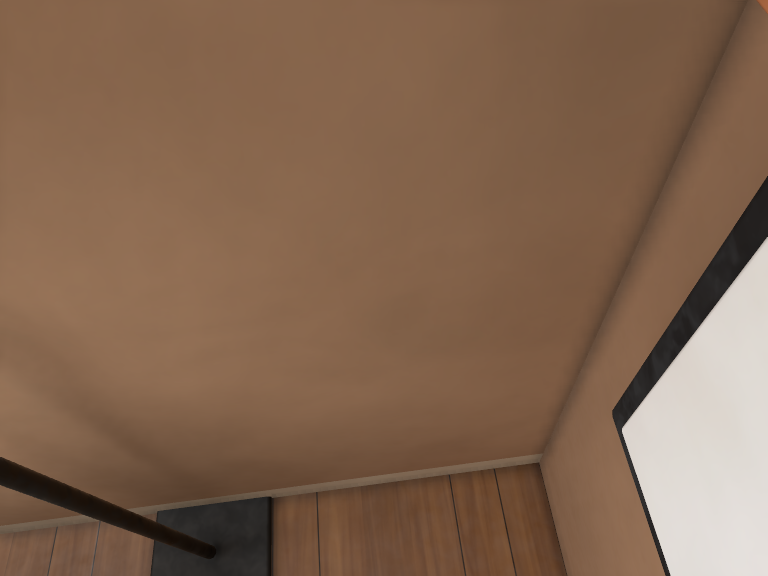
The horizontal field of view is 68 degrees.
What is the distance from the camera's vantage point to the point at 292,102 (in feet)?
1.660

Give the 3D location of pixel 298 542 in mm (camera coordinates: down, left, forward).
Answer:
(712, 239, 1590)

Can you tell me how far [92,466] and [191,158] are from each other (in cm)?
100.4

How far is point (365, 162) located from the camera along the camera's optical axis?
0.576 metres

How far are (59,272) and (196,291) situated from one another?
15.7 cm

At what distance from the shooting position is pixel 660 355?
46.8cm

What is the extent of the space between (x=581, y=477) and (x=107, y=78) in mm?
1131

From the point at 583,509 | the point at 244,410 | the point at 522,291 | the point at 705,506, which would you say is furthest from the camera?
the point at 583,509

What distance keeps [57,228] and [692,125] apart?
67.3 cm

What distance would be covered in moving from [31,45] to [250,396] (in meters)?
0.712

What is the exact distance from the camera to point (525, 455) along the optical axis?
1.560 metres

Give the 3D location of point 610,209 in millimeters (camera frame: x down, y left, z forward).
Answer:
(-94, -272, 683)

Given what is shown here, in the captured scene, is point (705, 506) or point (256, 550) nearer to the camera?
point (705, 506)

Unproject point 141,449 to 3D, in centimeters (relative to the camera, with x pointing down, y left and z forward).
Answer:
(34.4, 51.6, 120.9)

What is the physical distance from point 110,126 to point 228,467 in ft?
3.452

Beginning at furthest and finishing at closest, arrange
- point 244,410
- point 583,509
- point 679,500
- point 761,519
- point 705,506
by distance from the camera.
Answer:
1. point 583,509
2. point 244,410
3. point 679,500
4. point 705,506
5. point 761,519

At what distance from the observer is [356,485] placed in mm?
1643

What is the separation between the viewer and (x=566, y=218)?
2.259 ft

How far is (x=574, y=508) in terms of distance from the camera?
4.263ft

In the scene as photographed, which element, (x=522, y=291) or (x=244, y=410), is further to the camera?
(x=244, y=410)

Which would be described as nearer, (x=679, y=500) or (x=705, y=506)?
(x=705, y=506)

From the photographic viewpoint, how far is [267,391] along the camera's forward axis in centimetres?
102.5

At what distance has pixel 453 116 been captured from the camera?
538 millimetres
